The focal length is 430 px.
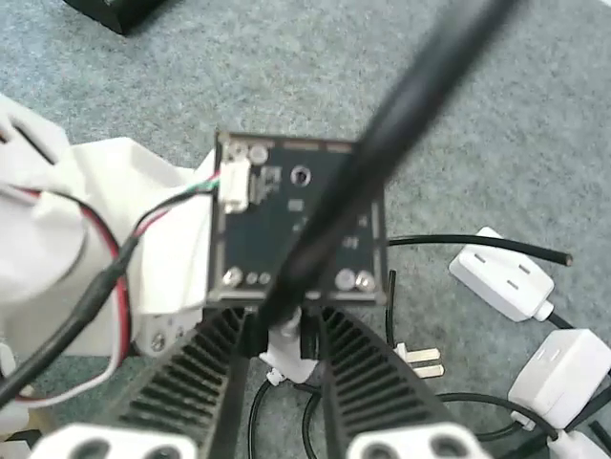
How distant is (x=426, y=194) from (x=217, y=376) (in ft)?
0.673

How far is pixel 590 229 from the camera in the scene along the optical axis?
267mm

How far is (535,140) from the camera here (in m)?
0.291

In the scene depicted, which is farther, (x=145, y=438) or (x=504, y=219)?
(x=504, y=219)

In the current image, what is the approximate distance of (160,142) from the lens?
0.866 ft

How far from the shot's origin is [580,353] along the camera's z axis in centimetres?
20.8

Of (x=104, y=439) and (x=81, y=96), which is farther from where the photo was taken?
(x=81, y=96)

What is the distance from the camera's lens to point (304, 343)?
114 mm

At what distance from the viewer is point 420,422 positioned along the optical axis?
0.078 metres

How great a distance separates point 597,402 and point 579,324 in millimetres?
41

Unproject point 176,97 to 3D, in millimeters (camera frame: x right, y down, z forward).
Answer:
(-90, -85, 278)

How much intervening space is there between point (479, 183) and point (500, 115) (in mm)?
59

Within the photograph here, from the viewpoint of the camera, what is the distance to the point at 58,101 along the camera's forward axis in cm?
27.0

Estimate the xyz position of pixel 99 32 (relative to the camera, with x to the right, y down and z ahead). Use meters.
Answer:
(-0.146, -0.133, 0.292)

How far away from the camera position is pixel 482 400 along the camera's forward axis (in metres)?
0.208

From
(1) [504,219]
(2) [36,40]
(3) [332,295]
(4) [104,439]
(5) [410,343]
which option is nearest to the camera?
(4) [104,439]

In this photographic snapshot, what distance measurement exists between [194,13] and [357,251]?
0.274m

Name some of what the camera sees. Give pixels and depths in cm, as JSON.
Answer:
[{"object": "white plug", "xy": [286, 351], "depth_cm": 12.8}]
